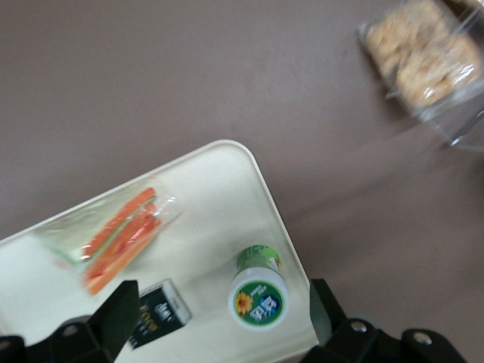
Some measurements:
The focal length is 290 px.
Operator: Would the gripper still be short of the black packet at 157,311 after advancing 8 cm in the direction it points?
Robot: Yes.
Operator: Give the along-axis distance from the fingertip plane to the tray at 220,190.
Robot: 17.7 cm.
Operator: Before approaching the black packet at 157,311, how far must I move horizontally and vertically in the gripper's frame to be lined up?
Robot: Left 9.0 cm, down 11.5 cm.
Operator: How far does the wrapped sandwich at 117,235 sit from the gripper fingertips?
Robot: 16.8 cm.
